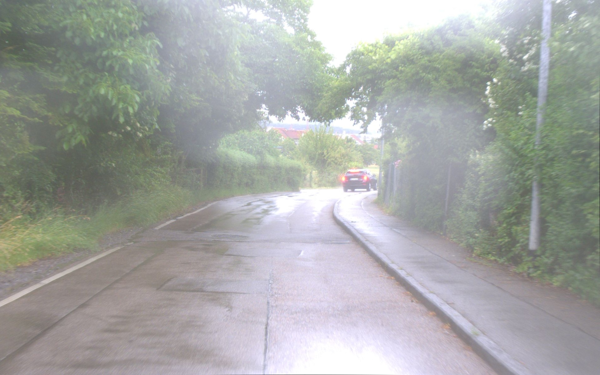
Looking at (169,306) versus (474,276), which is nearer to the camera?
(169,306)

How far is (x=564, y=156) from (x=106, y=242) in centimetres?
911

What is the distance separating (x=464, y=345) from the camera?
31.3 ft

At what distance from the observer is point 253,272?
16.0 meters

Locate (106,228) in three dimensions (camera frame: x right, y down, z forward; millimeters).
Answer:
(-3514, 811, 19636)

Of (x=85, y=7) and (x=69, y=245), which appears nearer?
(x=69, y=245)

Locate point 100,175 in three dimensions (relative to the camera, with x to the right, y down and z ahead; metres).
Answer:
(-4.42, -0.18, 23.92)

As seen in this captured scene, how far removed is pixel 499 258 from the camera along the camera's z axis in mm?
17432

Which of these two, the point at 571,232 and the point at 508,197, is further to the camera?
the point at 508,197

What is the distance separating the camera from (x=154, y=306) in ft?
38.6

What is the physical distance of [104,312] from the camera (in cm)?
1124

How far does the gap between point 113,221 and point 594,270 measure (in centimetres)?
1104

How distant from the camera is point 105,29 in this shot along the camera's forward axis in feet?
60.4

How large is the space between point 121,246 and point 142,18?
4.27 meters

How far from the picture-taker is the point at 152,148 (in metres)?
25.7

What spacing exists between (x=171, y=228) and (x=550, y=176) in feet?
44.4

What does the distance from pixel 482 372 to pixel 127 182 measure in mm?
16760

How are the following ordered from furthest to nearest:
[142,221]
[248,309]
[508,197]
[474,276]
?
[142,221], [508,197], [474,276], [248,309]

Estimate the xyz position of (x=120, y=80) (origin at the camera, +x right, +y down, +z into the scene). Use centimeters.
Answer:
(-308, -178, 1860)

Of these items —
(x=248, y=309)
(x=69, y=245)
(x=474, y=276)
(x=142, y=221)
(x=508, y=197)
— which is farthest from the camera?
(x=142, y=221)

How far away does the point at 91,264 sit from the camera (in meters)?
16.8

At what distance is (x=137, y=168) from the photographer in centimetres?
2395

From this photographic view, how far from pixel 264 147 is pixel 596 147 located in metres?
41.2
